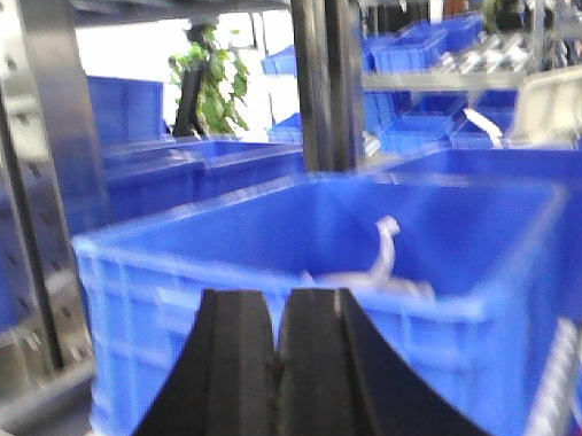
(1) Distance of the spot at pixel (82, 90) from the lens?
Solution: about 51.7 cm
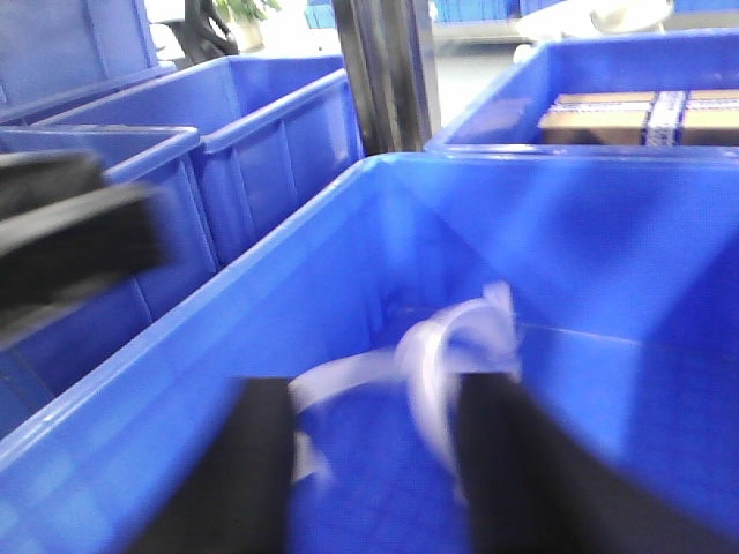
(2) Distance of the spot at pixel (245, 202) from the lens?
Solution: about 67.1 cm
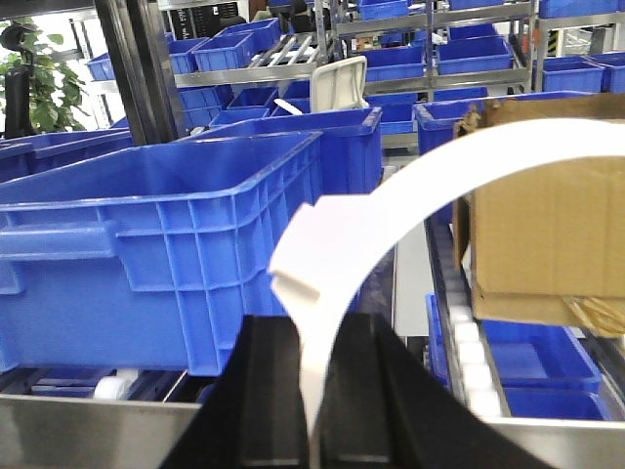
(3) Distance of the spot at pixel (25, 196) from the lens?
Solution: about 56.1 cm
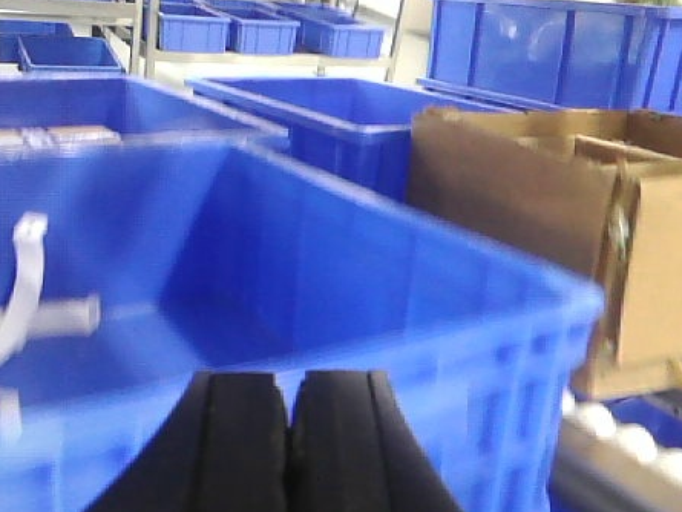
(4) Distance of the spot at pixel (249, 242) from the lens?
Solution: about 68.6 cm
